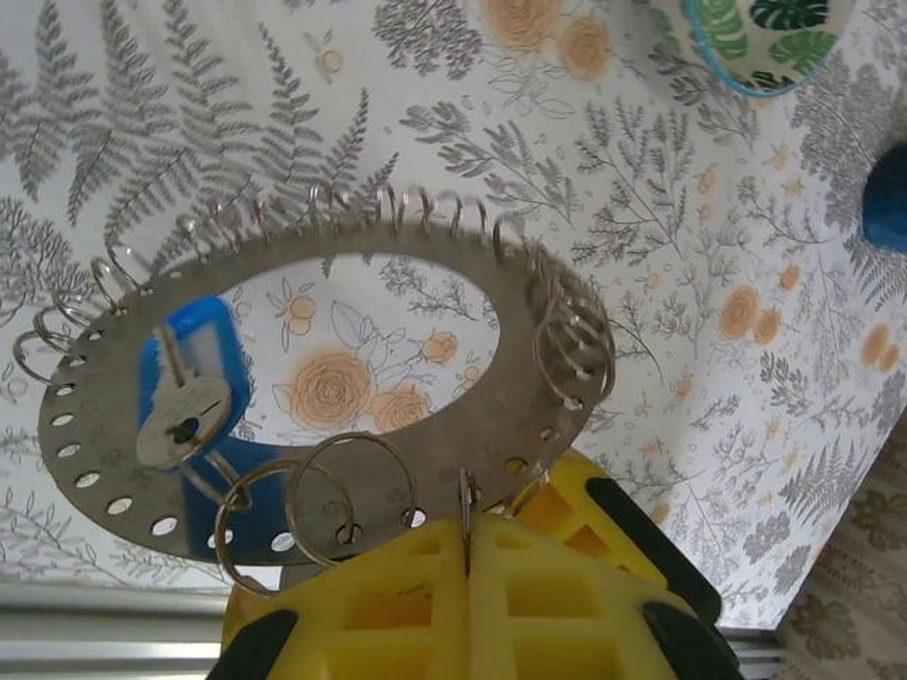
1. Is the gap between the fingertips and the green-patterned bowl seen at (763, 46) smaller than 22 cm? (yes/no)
No.
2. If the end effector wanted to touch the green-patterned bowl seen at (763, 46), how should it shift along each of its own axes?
15.2 cm right, 8.6 cm up, 24.6 cm forward.
